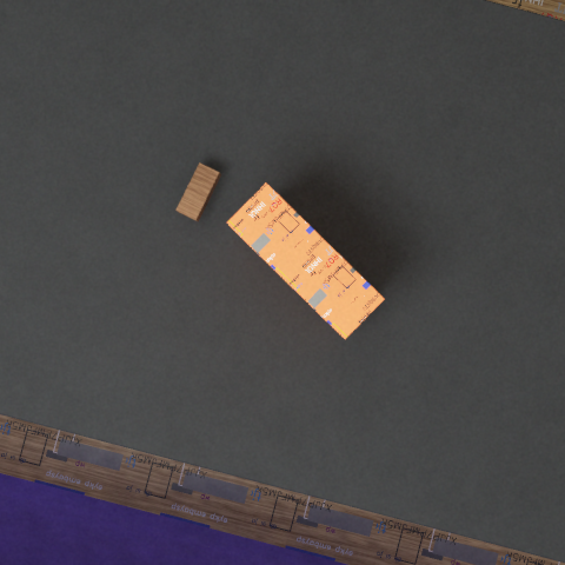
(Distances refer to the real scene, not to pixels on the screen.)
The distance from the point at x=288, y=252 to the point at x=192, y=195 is 17.9 centimeters.
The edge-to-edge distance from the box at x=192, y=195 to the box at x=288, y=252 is 4.7 centimeters.
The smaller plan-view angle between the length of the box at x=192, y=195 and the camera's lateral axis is 64°.
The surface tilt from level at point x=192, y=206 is 0°.
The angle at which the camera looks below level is 88°.
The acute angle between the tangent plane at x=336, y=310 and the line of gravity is 90°.
